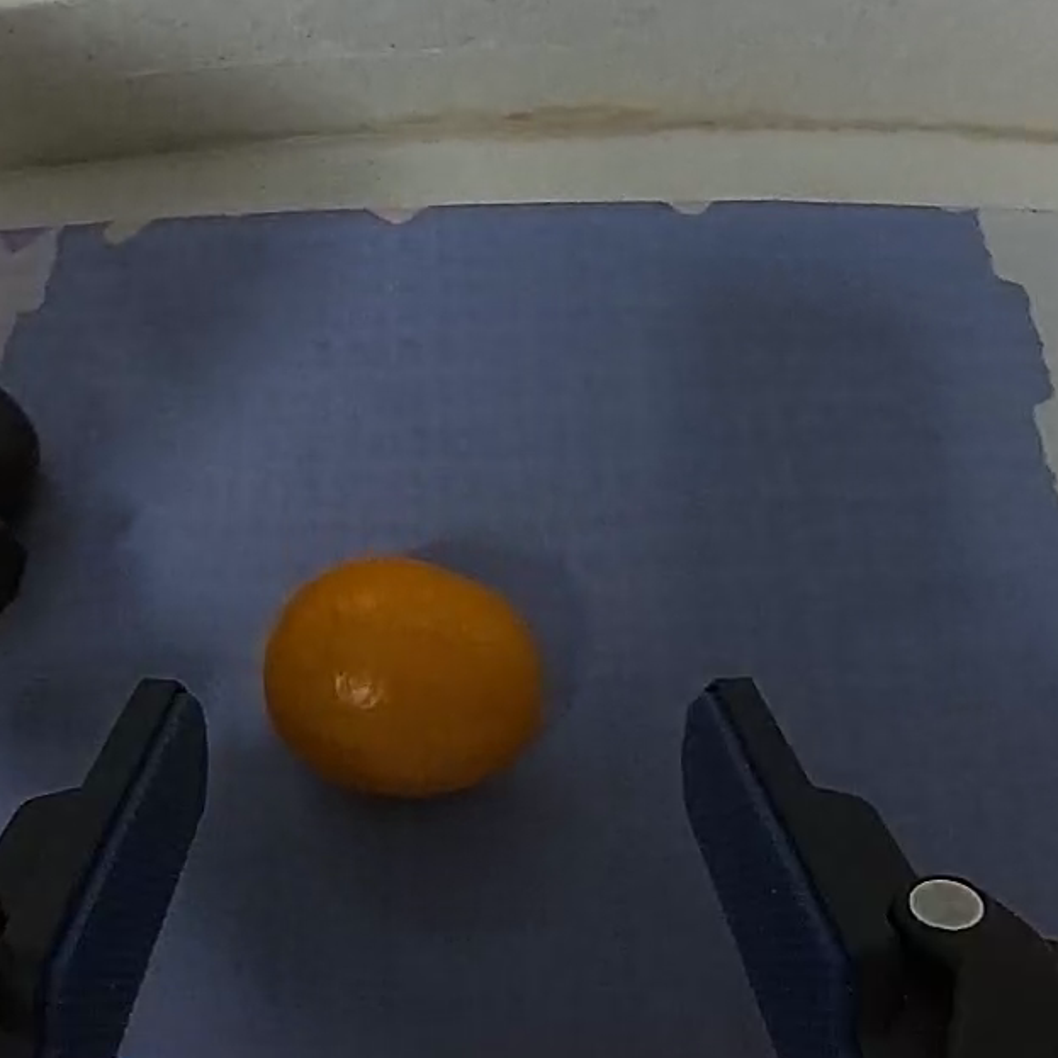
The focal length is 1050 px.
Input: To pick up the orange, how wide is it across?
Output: 1.4 inches.
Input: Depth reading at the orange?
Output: 4.8 inches.
